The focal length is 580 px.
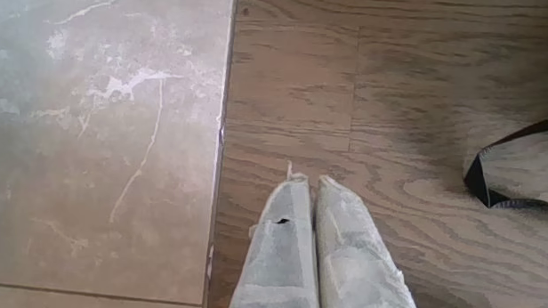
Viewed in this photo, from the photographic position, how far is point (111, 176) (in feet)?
1.90

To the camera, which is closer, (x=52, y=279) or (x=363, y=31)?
(x=52, y=279)

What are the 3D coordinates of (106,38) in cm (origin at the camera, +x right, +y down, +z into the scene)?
(-16.9, -11.5, 59.7)

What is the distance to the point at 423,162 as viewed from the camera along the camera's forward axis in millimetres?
590

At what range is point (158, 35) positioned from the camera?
599mm

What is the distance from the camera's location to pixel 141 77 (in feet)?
1.94

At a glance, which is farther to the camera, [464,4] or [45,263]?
[464,4]

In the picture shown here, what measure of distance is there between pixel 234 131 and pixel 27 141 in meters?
0.21

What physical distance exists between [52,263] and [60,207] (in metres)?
0.06

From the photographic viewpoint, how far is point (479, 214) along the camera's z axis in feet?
1.92

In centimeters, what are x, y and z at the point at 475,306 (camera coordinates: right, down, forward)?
(20.5, 15.5, 57.4)

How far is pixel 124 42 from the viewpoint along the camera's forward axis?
597 millimetres

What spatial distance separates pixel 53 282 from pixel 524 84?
1.696 feet

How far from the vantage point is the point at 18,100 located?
1.923 feet

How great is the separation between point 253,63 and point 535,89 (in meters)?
0.29

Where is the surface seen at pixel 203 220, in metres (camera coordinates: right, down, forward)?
(-0.071, 0.068, 0.576)

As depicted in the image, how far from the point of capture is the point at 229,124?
0.59 m

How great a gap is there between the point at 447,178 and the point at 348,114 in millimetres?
120

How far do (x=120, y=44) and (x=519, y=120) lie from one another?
41.1 centimetres

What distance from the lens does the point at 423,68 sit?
1.976 ft
